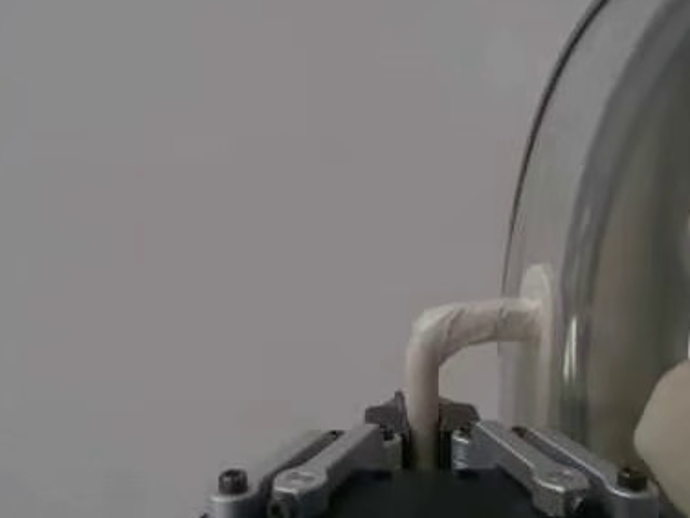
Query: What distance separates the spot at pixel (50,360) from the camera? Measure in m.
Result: 0.51 m
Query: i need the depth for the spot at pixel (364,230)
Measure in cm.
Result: 54 cm
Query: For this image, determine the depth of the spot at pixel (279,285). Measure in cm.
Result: 53 cm
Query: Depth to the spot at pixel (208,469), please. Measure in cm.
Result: 50 cm
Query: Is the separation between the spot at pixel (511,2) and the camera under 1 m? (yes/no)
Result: yes
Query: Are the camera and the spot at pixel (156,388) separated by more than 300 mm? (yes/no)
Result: yes
